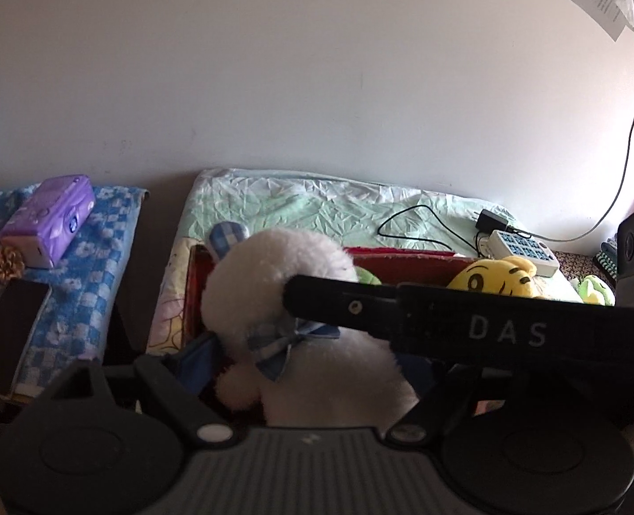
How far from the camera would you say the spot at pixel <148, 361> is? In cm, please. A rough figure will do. 9 centimetres.
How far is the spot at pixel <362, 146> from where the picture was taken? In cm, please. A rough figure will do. 65 centimetres.
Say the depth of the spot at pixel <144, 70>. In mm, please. 471 millimetres.
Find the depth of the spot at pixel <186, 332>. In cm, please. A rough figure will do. 18 centimetres.
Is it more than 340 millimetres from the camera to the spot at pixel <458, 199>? Yes.
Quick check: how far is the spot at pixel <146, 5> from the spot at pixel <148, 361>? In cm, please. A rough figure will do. 61 centimetres.
